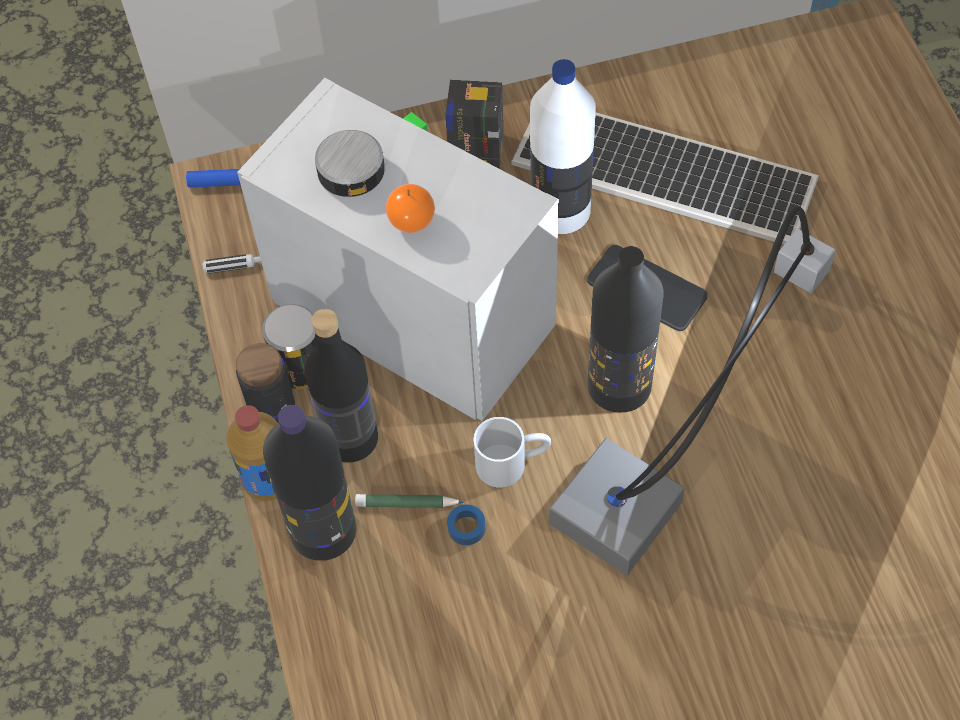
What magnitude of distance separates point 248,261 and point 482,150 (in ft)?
1.245

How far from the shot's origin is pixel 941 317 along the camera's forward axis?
2184 millimetres

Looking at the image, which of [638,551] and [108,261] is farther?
[108,261]

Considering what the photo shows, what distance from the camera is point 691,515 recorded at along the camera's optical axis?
6.703 ft

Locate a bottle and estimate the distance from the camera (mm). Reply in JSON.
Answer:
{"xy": [563, 144], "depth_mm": 2097}

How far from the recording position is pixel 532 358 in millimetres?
2171

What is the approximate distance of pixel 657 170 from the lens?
2.308m

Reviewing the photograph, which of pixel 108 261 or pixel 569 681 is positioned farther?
pixel 108 261

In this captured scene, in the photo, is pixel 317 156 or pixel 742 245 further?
pixel 742 245

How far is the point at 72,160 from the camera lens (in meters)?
3.462

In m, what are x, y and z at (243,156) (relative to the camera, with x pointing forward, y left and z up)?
(2.367, 0.358, 0.308)

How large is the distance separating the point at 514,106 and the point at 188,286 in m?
1.128

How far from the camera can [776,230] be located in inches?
88.47

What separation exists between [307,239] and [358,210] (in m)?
0.095

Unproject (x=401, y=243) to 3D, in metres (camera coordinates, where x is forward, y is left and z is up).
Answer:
(1.918, 0.096, 0.143)

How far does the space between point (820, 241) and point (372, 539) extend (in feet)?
2.460

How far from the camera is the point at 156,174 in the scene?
3.435m

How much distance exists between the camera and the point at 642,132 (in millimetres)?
2345
